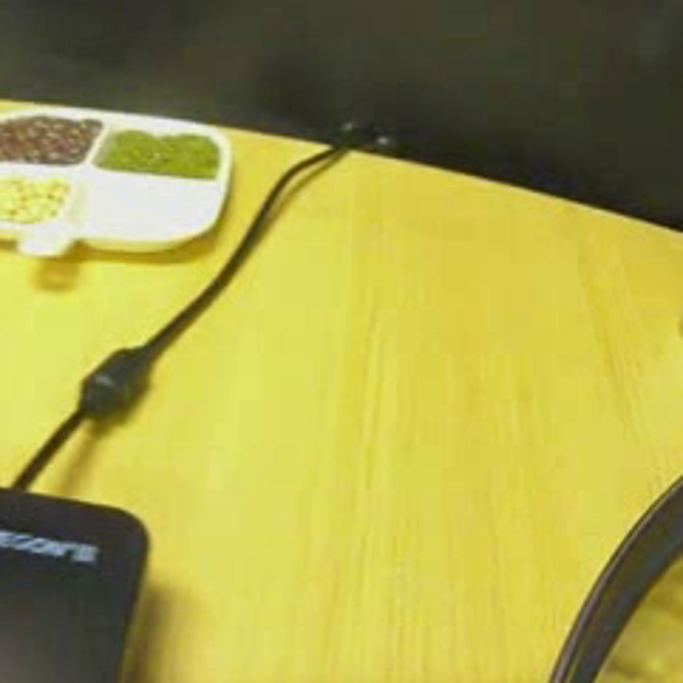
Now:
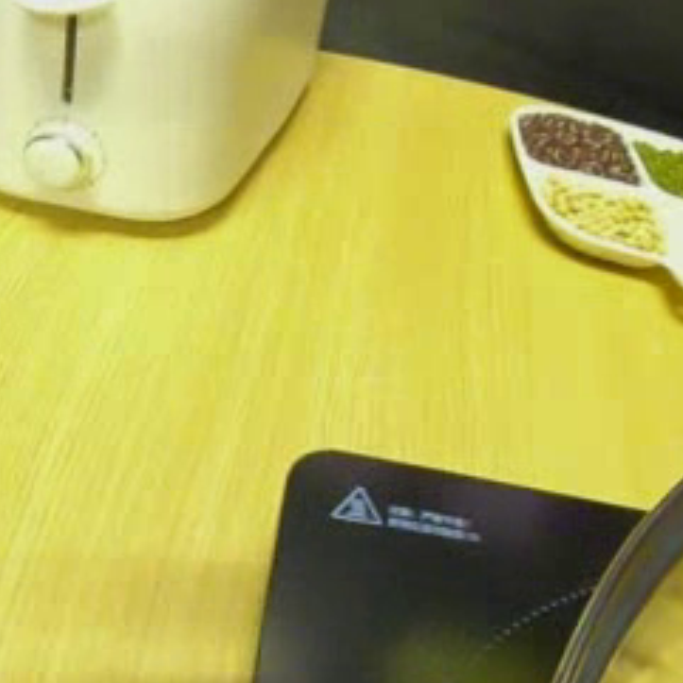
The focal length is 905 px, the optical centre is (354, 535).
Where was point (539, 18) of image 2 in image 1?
[64, 25]
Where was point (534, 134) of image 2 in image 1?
out of view
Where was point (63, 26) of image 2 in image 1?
out of view
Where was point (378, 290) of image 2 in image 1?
out of view
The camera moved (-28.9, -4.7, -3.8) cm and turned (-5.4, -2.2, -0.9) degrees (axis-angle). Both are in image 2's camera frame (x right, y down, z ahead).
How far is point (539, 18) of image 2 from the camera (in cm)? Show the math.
Match in image 1: (64, 25)
Lens distortion: too large to triangulate
Estimated depth ≈ 49.6 cm
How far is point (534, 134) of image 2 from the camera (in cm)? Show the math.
Match in image 1: out of view, so can't triangulate
Estimated depth ≈ 46.6 cm
